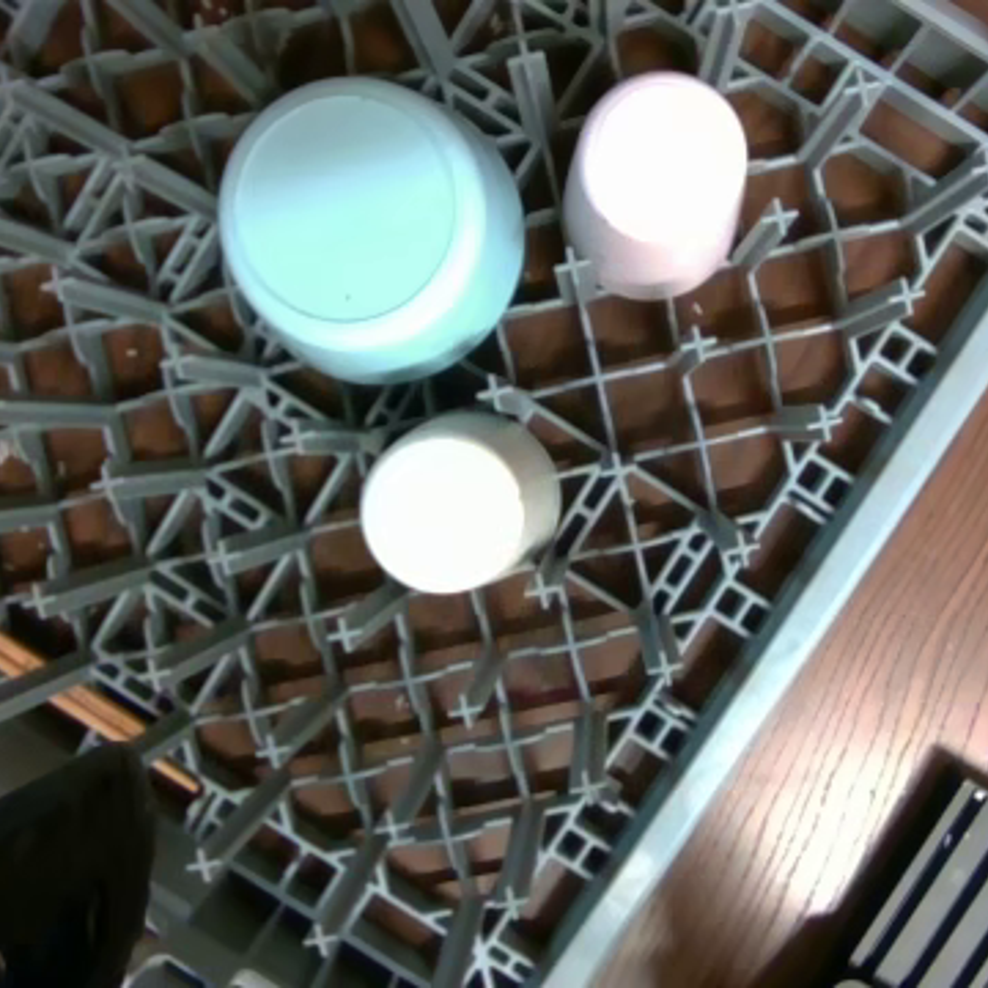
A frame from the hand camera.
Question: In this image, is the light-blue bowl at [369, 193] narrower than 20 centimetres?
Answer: yes

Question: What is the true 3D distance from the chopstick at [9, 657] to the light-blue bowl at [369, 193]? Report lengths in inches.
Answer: about 11.1 inches

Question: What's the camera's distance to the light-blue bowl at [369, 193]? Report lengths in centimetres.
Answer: about 31.8 centimetres

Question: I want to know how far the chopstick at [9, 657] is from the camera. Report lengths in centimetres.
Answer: about 41.3 centimetres

